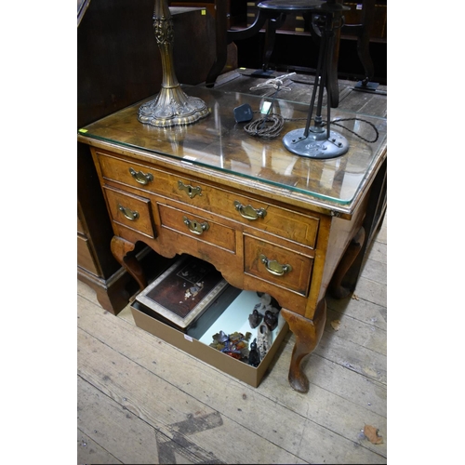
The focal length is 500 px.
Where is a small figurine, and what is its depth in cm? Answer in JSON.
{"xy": [263, 339], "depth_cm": 151.5}
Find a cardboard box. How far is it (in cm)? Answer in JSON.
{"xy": [224, 325], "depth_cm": 160.5}
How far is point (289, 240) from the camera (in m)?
1.174
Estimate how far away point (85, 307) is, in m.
1.730
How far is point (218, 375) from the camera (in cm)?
151.2
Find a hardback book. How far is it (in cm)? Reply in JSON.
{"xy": [184, 293], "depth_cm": 159.2}
